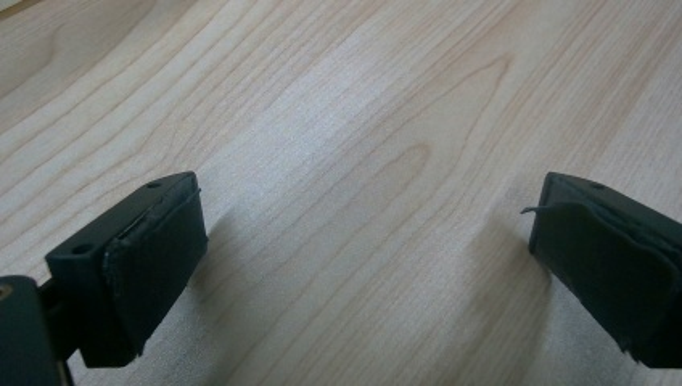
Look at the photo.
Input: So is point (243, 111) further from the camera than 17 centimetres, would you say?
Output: no
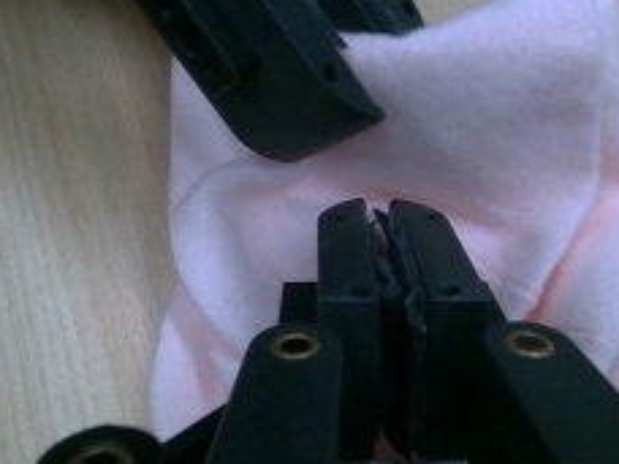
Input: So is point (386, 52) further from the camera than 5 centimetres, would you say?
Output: yes
